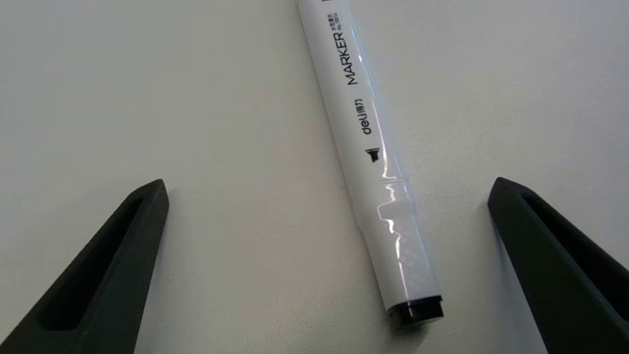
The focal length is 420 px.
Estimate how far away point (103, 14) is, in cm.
16.3
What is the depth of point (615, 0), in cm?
15.7
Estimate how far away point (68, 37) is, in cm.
15.9
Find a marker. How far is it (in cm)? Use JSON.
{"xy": [377, 185], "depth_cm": 11.7}
